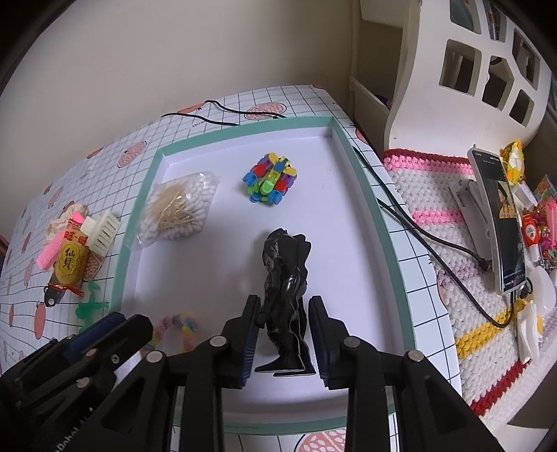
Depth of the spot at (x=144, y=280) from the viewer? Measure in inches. 6.9 in.
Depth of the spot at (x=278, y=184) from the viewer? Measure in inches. 7.0 in.
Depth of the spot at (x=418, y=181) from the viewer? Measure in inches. 8.5 in.
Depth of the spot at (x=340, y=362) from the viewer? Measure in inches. 2.8 in.
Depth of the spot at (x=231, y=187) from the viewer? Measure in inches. 8.5 in.
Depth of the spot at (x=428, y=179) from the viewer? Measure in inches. 8.5 in.
